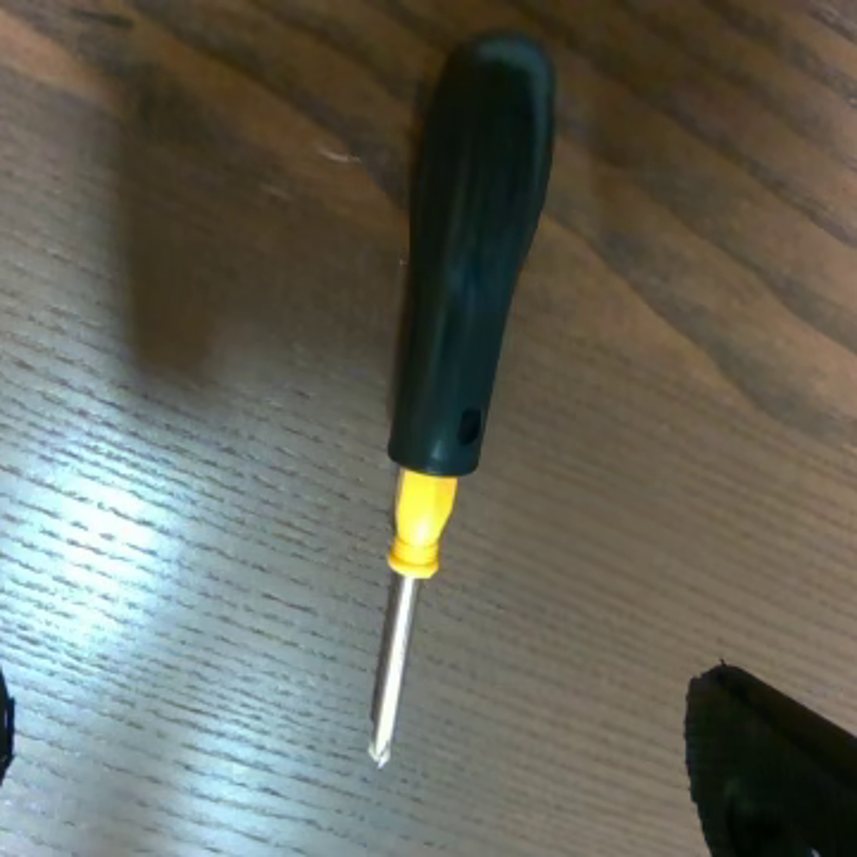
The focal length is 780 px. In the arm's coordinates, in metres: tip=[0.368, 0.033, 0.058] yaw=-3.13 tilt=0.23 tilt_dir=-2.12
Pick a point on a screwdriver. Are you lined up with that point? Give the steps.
Screwdriver: pixel (486, 122)
Spot straight below the gripper: (309, 503)
Gap right in the image ~ 0.028 m
Gap up in the image ~ 0.073 m
Image right, in the arm's axes = (cos(yaw), sin(yaw)) = (cos(-3.13), sin(-3.13)) = (-1.000, -0.012)
Image up, in the arm's axes = (-sin(yaw), cos(yaw)) = (0.012, -1.000)
Move = gap right * image right + gap up * image up = 0.028 * (-1.000, -0.012) + 0.073 * (0.012, -1.000) = (-0.027, -0.073) m
New position = tip + move = (0.368, 0.033) + (-0.027, -0.073) = (0.341, -0.040) m
Distance to move = sqrt((-0.027)**2 + (-0.073)**2) = 0.078 m
Lined up (within 0.02 m)? 0.078 >= 0.02, so no
